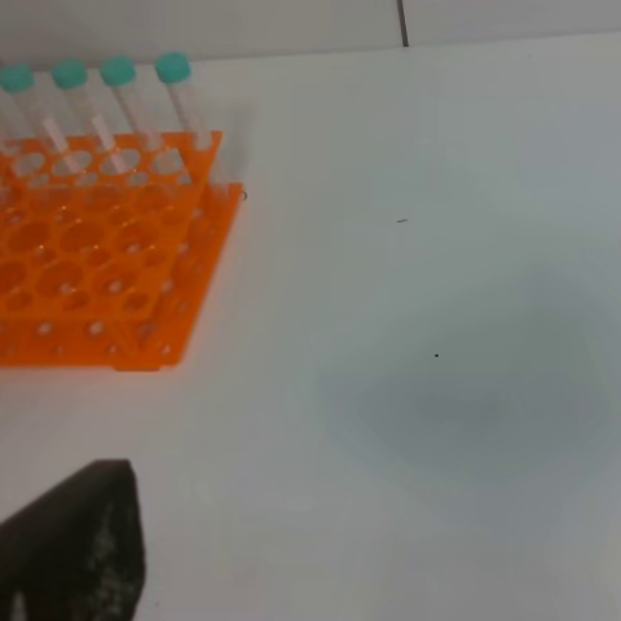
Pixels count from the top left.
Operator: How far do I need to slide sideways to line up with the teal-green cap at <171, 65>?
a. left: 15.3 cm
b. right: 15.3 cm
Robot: a.
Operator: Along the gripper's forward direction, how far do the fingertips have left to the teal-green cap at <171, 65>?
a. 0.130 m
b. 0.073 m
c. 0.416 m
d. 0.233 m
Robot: c.
